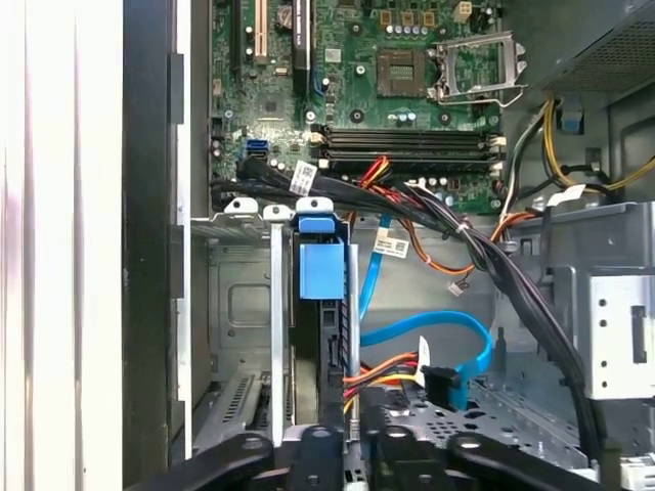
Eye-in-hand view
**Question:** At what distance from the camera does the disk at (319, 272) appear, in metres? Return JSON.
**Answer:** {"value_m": 0.192}

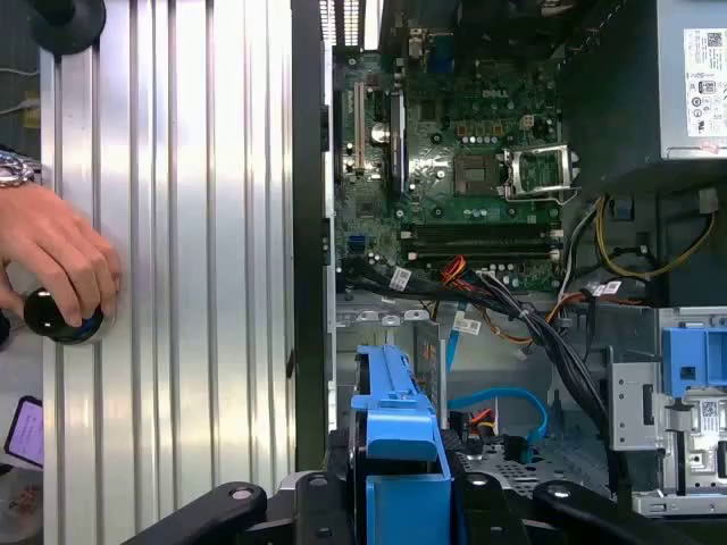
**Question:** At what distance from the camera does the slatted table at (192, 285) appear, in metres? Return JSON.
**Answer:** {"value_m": 0.465}

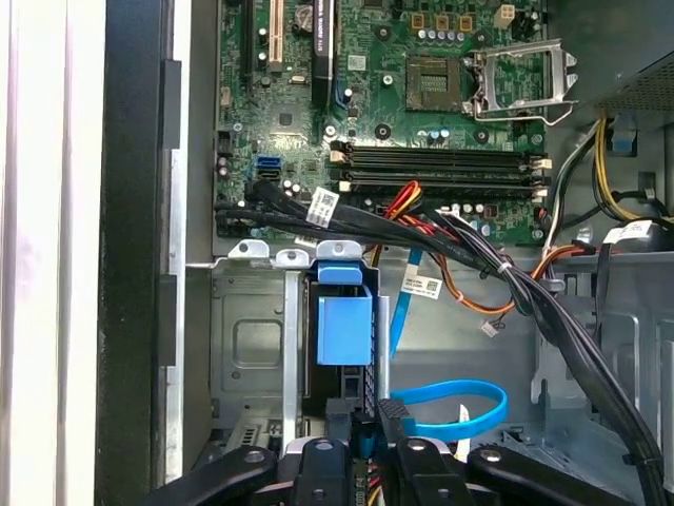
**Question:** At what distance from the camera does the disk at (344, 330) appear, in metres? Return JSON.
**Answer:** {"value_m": 0.161}

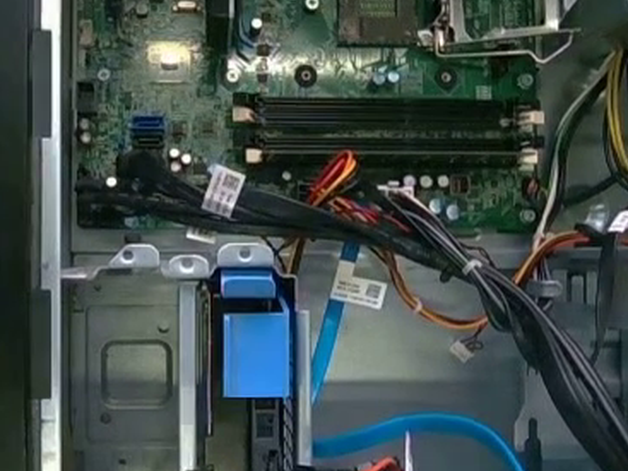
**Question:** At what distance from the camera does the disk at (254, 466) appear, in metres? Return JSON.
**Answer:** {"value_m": 0.214}

